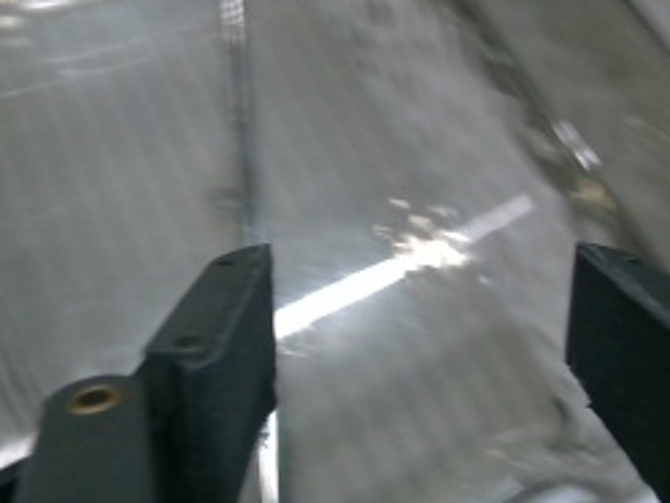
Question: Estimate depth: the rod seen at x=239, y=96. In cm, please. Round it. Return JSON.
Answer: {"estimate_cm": 23}

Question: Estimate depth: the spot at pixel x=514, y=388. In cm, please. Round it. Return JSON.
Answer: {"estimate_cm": 20}

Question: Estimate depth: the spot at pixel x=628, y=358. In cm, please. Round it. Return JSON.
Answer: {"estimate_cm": 8}

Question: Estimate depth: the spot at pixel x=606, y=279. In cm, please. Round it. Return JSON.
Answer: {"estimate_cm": 9}

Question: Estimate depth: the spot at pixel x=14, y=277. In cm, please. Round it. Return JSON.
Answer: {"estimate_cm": 19}

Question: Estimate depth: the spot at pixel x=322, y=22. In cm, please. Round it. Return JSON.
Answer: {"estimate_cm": 25}

